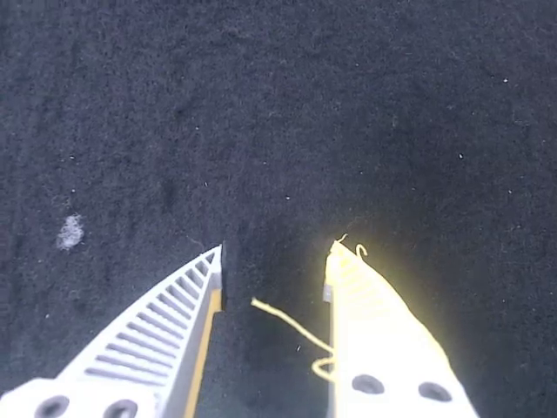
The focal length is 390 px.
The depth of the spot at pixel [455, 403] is 7.1 cm.
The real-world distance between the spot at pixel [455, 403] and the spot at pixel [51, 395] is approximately 7.1 cm.
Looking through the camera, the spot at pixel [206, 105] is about 17.2 cm away.
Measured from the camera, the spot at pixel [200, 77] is 17.4 cm away.
